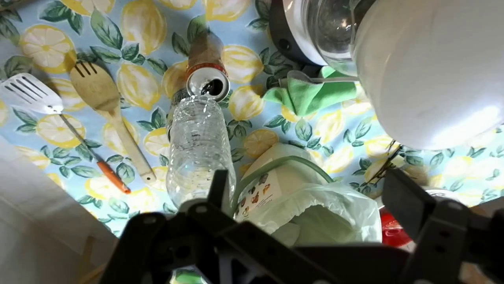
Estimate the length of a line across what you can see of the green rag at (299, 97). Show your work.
Actual size ≈ 16.3 cm
Edges: (264, 95), (345, 100)
Apparent size = sqrt((345 - 264)^2 + (100 - 95)^2) = 81 px
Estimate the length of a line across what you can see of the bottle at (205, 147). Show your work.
Actual size ≈ 6.5 cm
Edges: (168, 155), (228, 143)
Apparent size = sqrt((228 - 168)^2 + (155 - 143)^2) = 61 px
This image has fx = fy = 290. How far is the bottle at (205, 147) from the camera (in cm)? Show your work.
Depth = focal length * actual size / apparent size = 290 * 6.5 / 61 = 30.9 cm
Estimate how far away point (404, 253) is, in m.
0.09
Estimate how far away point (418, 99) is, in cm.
22.5
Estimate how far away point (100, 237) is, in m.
1.85
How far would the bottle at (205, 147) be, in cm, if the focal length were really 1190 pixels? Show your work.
Depth = focal length * actual size / apparent size = 1190 * 6.5 / 61 = 126.8 cm
